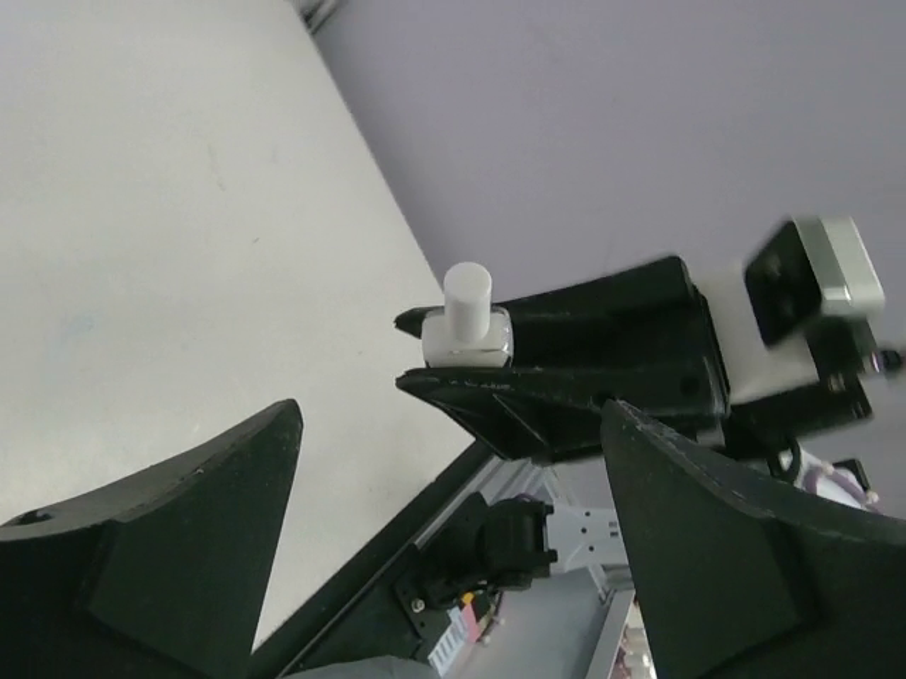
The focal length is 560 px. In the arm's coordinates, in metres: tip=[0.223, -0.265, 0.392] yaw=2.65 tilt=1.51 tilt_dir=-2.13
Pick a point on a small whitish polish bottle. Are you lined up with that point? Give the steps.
Small whitish polish bottle: pixel (467, 333)
Where the gripper would land, going straight down: (31, 592)
Gap right in the picture ≈ 0.026 m
Gap up in the picture ≈ 0.048 m
Picture right, in the arm's axes = (cos(yaw), sin(yaw)) = (cos(2.65), sin(2.65)) = (-0.882, 0.472)
Picture up, in the arm's axes = (-sin(yaw), cos(yaw)) = (-0.472, -0.882)
Move = gap right * picture right + gap up * picture up = 0.026 * (-0.882, 0.472) + 0.048 * (-0.472, -0.882) = (-0.046, -0.030) m
Goal = tip + move = (0.223, -0.265) + (-0.046, -0.030) = (0.177, -0.295) m
Length of the move = sqrt((-0.046)^2 + (-0.030)^2) = 0.055 m
Lined up (within 0.02 m)? 0.055 >= 0.02, so no
